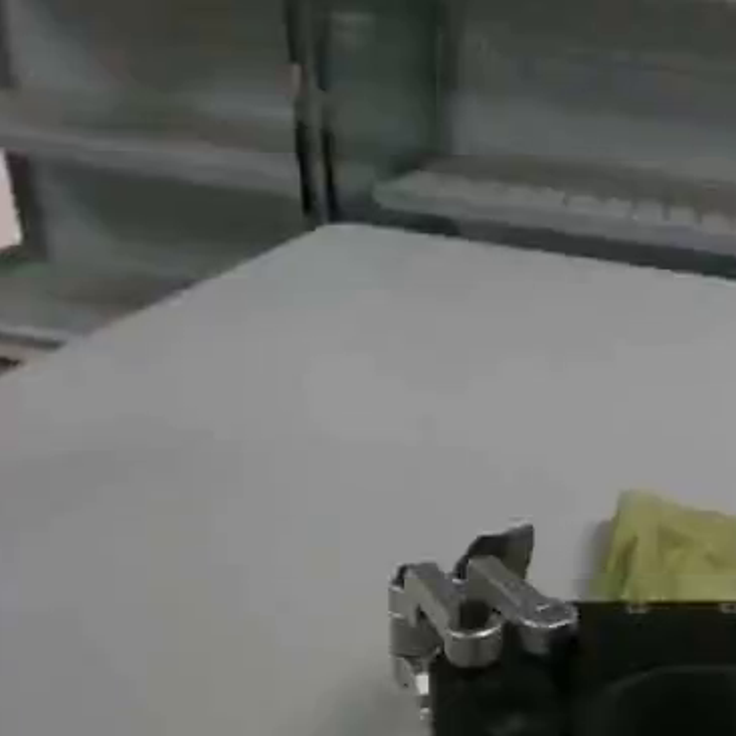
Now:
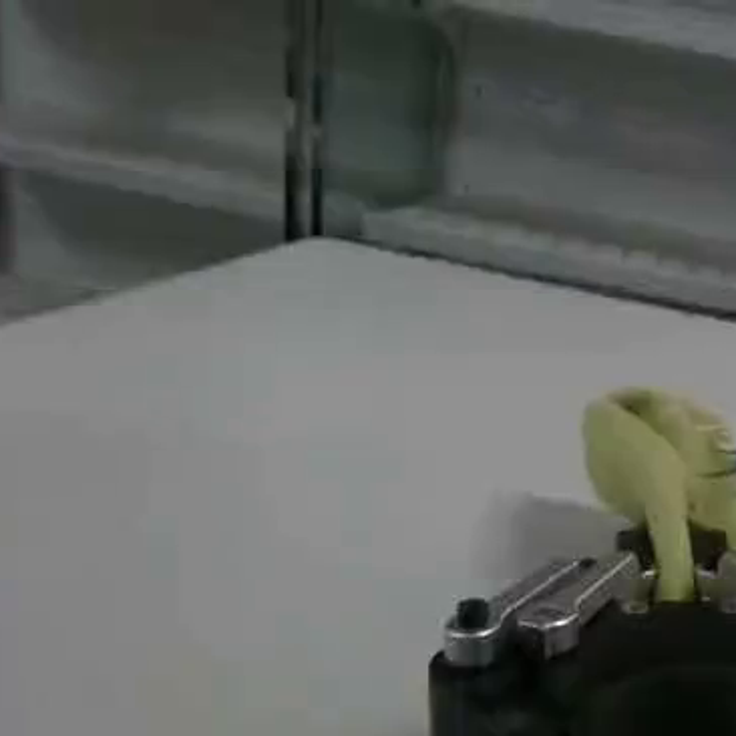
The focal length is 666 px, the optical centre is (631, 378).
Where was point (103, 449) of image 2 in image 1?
[187, 448]
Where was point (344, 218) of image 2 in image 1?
[356, 189]
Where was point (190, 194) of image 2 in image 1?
[208, 174]
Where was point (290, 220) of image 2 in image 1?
[306, 193]
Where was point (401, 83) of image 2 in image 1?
[400, 47]
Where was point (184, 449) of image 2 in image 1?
[251, 444]
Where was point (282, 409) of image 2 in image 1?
[327, 401]
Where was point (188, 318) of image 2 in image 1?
[233, 318]
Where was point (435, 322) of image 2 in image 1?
[453, 303]
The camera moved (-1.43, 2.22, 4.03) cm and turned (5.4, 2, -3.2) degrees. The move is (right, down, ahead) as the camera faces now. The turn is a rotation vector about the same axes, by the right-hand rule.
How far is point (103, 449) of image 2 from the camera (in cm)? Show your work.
In image 1: (187, 448)
Lens distortion: small
Without the rotation = (187, 448) rotated by (-5.4, -2, 3.2) degrees = (141, 488)
Parallax in y = 488 - 449 = 39 px
Pixels from centre = 488 - 378 = 110 px
Depth = (focal length · move down - pixels from centre · move ahead) / parallax = (666 · 2.22 - 110 · 4.03) / 39 = (1478.52 - 443.3) / 39 = 1035.22 / 39 = 26.5 cm
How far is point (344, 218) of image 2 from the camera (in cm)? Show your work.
In image 1: (356, 189)
Lens distortion: small
Without the rotation = (356, 189) rotated by (-5.4, -2, 3.2) degrees = (344, 238)
Parallax in y = 238 - 218 = 20 px
Pixels from centre = 238 - 378 = -140 px
Depth = (focal length · move down - pixels from centre · move ahead) / parallax = (666 · 2.22 - (-140) · 4.03) / 20 = (1478.52 - (-564.2)) / 20 = 2042.72 / 20 = 102.1 cm
